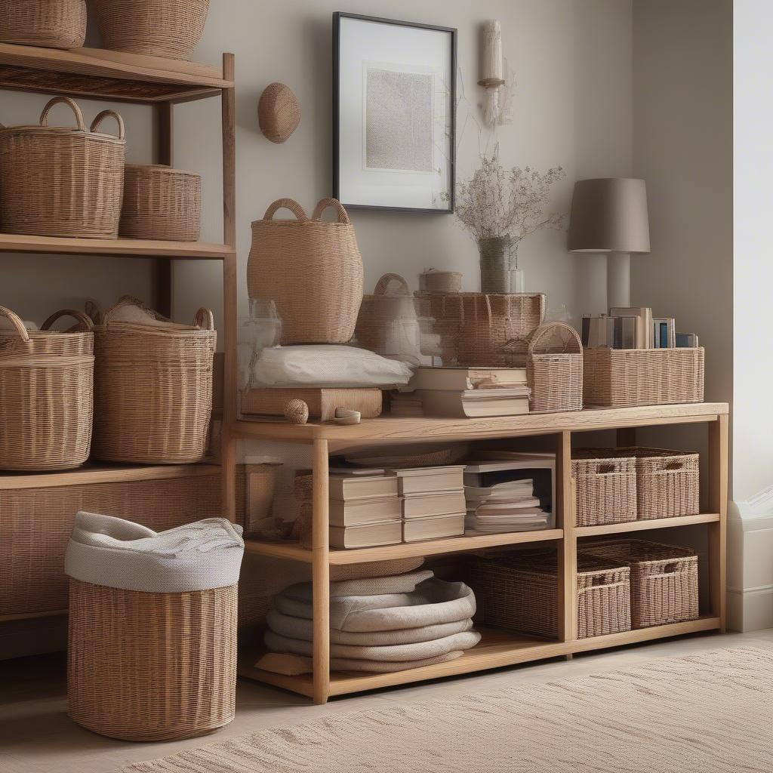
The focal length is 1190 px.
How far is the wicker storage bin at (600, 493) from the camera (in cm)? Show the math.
Edge pixels: (602, 449), (602, 525)
True size ≈ 22.7 cm
Apparent size = 525 − 449 = 76 px
Distance from the camera = focal length × true size / apparent size = 1190 × 22.7 / 76 = 355.4 cm
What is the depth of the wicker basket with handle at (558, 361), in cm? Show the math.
Edge pixels: (554, 322), (554, 412)
True size ≈ 26.5 cm
Apparent size = 412 − 322 = 90 px
Distance from the camera = focal length × true size / apparent size = 1190 × 26.5 / 90 = 350.4 cm
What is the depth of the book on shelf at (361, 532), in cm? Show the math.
Edge pixels: (329, 538), (402, 532)
True size ≈ 19.2 cm
Apparent size = √((402 − 329)² + (538 − 532)²) = 73 px
Distance from the camera = focal length × true size / apparent size = 1190 × 19.2 / 73 = 313.0 cm
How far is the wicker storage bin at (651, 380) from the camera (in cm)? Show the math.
Edge pixels: (583, 377), (704, 377)
True size ≈ 38.1 cm
Apparent size = 704 − 583 = 121 px
Distance from the camera = focal length × true size / apparent size = 1190 × 38.1 / 121 = 374.7 cm
